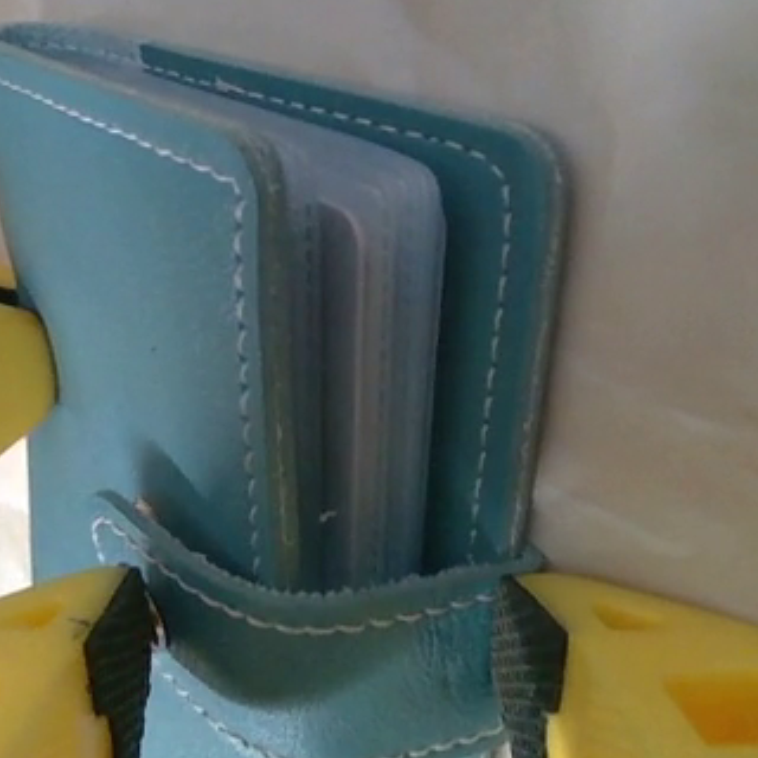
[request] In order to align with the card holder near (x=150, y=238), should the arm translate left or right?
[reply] The answer is left.
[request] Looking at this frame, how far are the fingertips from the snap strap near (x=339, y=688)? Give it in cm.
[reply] Looks like 0.8 centimeters.
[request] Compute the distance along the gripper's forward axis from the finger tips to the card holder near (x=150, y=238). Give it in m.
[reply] The card holder near (x=150, y=238): 0.013 meters.
